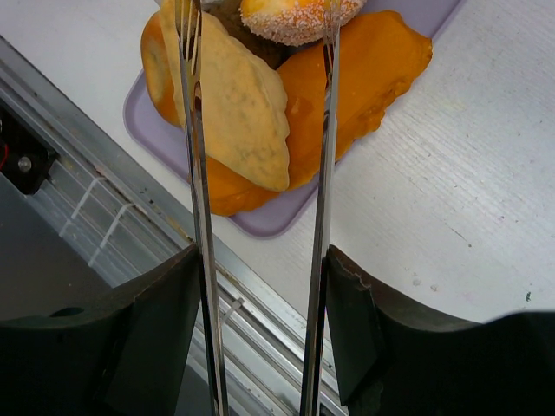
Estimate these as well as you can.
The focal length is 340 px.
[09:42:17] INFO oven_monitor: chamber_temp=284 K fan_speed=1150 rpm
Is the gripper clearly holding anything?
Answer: Not clearly; its two metal fingers reach over the food-like items on the tray, but the top of the photo cuts off the view.
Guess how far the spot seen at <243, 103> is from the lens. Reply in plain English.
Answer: Along the camera's viewing axis, the spot seen at <243, 103> is 241 mm out.
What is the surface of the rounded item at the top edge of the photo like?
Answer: It is covered in small pale specks, like seeds or sprinkles.
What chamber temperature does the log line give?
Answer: The log line gives a chamber temperature of 284 K.
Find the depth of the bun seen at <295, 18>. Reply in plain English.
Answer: Along the camera's viewing axis, the bun seen at <295, 18> is 225 mm out.
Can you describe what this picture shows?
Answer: Two long metal gripper fingers reach over a light purple tray of bread-like and orange items on a pale surface, with metal rails at the lower left.
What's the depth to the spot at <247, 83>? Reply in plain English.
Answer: The distance from the camera to the spot at <247, 83> is 238 mm.
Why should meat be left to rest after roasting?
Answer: Resting lets the juices settle through the meat, so less runs out when it is cut.
